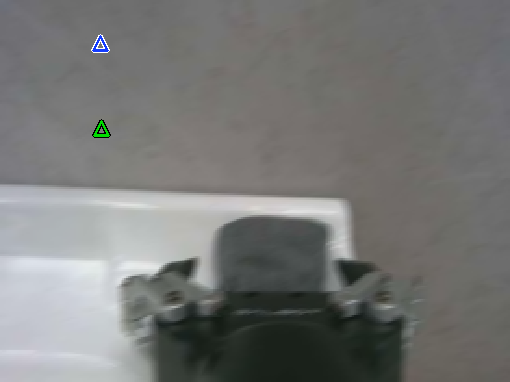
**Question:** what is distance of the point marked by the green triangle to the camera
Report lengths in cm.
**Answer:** Approx. 24.2 cm.

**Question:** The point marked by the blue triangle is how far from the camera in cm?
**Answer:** Approx. 20.5 cm.

